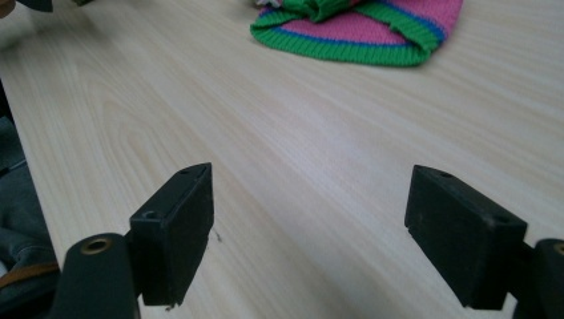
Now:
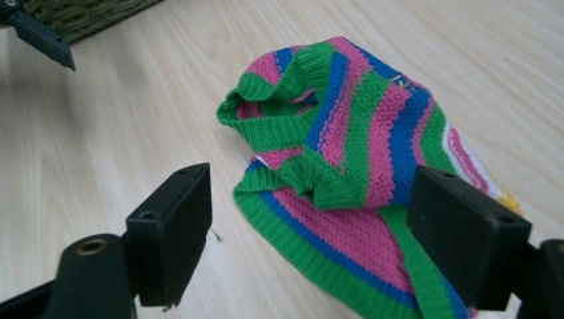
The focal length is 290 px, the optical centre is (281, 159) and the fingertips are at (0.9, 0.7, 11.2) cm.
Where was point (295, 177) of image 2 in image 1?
[300, 3]
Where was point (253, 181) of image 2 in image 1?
[264, 21]
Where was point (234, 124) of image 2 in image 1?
out of view
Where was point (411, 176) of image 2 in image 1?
out of view
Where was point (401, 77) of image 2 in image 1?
out of view
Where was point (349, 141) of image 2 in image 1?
out of view
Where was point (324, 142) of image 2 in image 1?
out of view
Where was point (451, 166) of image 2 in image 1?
out of view
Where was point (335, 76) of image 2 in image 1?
out of view
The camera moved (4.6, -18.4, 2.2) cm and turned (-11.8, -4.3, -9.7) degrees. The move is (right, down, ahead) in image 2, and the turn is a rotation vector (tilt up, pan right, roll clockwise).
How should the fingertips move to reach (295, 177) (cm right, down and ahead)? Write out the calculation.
Same point in image 1: (300, 3)
Lens distortion: small
With the camera's turn undone = (300, 3) rotated by (11.8, 4.3, 9.7) degrees = (363, -79)
Disparity in y = -79 - 177 = -256 px
Pixels from centre = -79 - 159 = -238 px
Depth = (focal length * move down - pixels from centre * move ahead) / disparity = (290 * (-18.4) - (-238) * 2.2) / (-256) = (-5336 - (-523.6)) / (-256) = -4812.4 / (-256) = 18.8 cm
Right of the camera = (x - centre x) * depth / focal length = (295 - 281) * 18.8 / 290 = 0.9 cm
Down from the camera = (y - centre y) * depth / focal length = (177 - 159) * 18.8 / 290 = 1.2 cm
From the fingertips = (right, down, depth) - fingertips = (0.9, 1.2, 18.8) - (0.9, 0.7, 11.2) = (0.0, 0.5, 7.6) cm
Between the fingers? no
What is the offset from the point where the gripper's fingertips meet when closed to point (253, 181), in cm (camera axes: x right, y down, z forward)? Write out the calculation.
Same point in image 1: (264, 21)
Lens distortion: small
With the camera's turn undone = (264, 21) rotated by (11.8, 4.3, 9.7) degrees = (317, -61)
Disparity in y = -61 - 181 = -242 px
Pixels from centre = -61 - 159 = -220 px
Depth = (focal length * move down - pixels from centre * move ahead) / disparity = (290 * (-18.4) - (-220) * 2.2) / (-242) = (-5336 - (-484)) / (-242) = -4852 / (-242) = 20.0 cm
Right of the camera = (x - centre x) * depth / focal length = (253 - 281) * 20.0 / 290 = -1.9 cm
Down from the camera = (y - centre y) * depth / focal length = (181 - 159) * 20.0 / 290 = 1.5 cm
From the fingertips = (right, down, depth) - fingertips = (-1.9, 1.5, 20.0) - (0.9, 0.7, 11.2) = (-2.8, 0.8, 8.8) cm
Between the fingers? no
